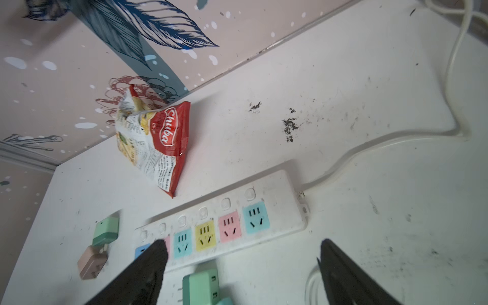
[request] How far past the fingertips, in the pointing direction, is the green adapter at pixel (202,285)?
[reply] That'd be 6.9 centimetres.
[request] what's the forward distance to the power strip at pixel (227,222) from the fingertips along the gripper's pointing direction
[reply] Still 11.9 centimetres.
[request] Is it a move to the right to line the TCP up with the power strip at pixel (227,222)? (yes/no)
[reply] no
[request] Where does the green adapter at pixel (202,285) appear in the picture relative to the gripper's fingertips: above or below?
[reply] The green adapter at pixel (202,285) appears below the gripper's fingertips in the picture.
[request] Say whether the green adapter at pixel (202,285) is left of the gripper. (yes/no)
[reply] yes
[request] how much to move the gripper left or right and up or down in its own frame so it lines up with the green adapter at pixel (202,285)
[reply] You'd move 5.4 centimetres left and 17.2 centimetres down.
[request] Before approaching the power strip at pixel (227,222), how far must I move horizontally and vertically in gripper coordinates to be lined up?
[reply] Move the gripper 2.1 centimetres left and 11.5 centimetres down.
